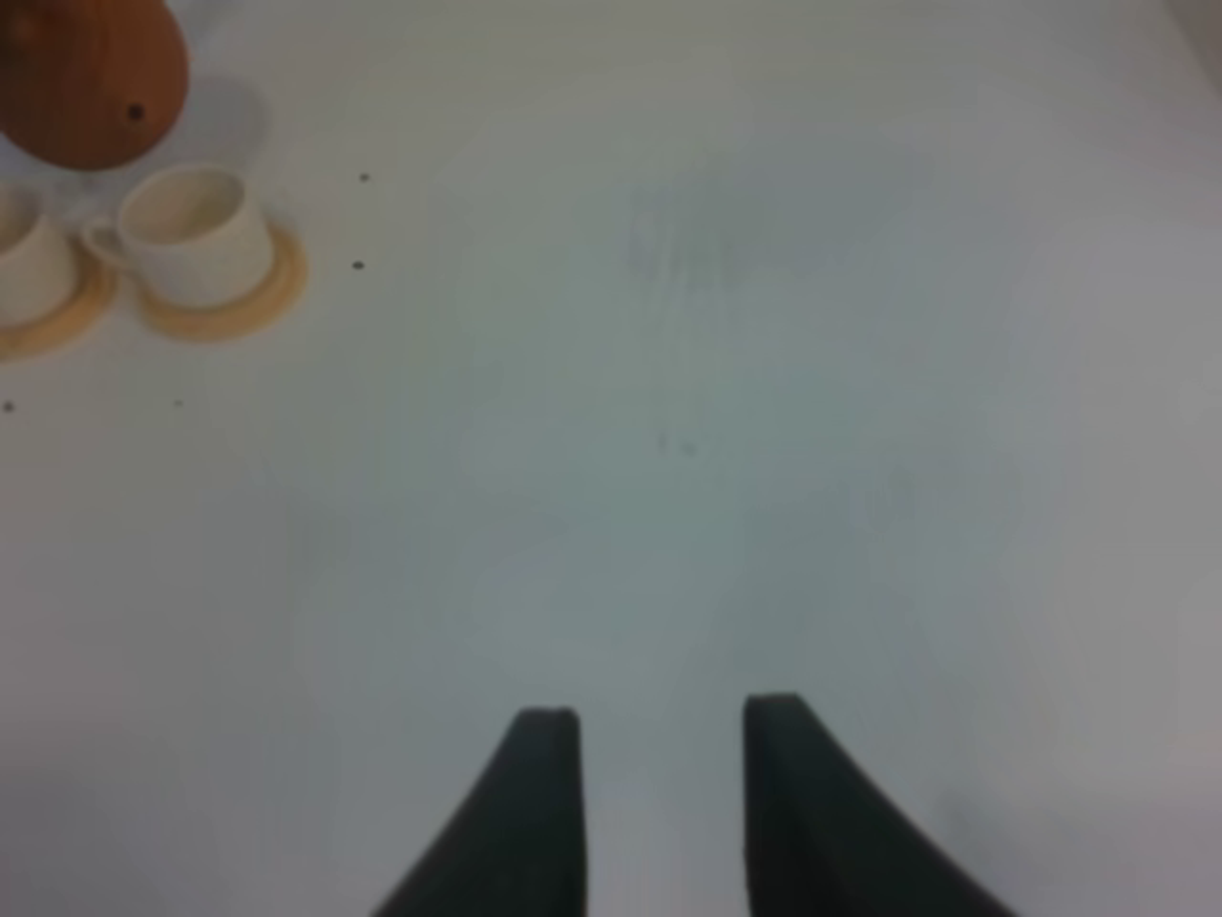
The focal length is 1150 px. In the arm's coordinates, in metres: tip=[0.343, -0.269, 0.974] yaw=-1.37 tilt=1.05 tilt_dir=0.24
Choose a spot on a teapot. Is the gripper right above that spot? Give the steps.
Teapot: at (86, 79)
Where the gripper would land: below the picture
Gap right in the picture ≈ -0.218 m
Gap up in the picture ≈ 0.354 m
Picture right, in the arm's axes = (cos(yaw), sin(yaw)) = (cos(-1.37), sin(-1.37)) = (0.199, -0.980)
Picture up, in the arm's axes = (-sin(yaw), cos(yaw)) = (0.980, 0.199)
Move = gap right · picture right + gap up · picture up = -0.218 · (0.199, -0.980) + 0.354 · (0.980, 0.199) = (0.304, 0.284) m
Goal = tip + move = (0.343, -0.269) + (0.304, 0.284) = (0.647, 0.015) m
Distance to move = √(0.304² + 0.284²) = 0.416 m
Lined up (within 0.02 m)? 0.416 ≥ 0.02, so no
